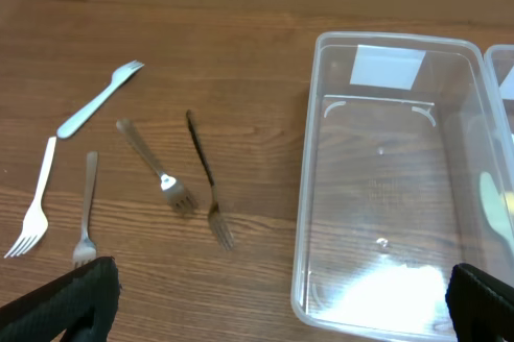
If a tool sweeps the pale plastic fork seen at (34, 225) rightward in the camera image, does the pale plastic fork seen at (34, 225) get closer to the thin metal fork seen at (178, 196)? yes
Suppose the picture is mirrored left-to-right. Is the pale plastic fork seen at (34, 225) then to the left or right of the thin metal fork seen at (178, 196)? right
